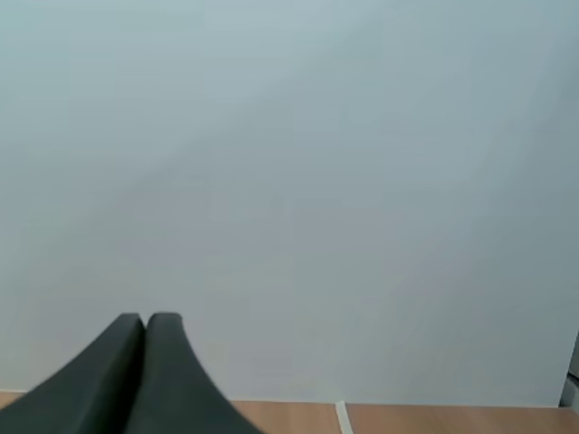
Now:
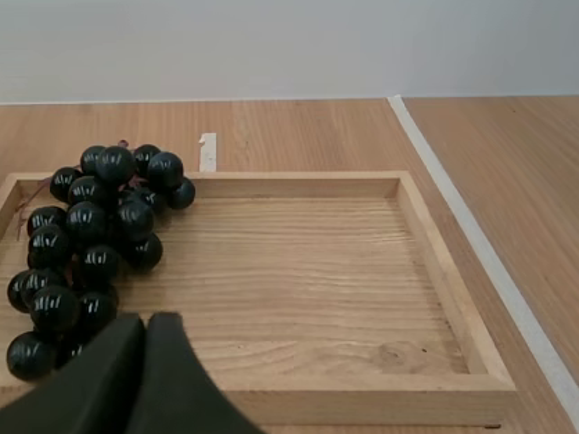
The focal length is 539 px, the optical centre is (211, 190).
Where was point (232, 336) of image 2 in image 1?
out of view
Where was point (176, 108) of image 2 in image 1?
hidden
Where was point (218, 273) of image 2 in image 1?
out of view
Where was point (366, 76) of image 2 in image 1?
[317, 387]
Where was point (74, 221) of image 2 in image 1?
out of view
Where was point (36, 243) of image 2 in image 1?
out of view
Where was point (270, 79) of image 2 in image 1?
[245, 386]
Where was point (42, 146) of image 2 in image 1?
out of view
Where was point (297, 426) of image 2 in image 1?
out of view
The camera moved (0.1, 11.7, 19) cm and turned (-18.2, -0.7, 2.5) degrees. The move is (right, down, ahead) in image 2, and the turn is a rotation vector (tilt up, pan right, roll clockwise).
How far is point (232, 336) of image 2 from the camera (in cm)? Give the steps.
In image 1: out of view, so can't triangulate
Depth ≈ 26.3 cm
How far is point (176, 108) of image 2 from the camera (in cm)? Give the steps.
In image 1: hidden, so can't triangulate
Depth ≈ 47.5 cm
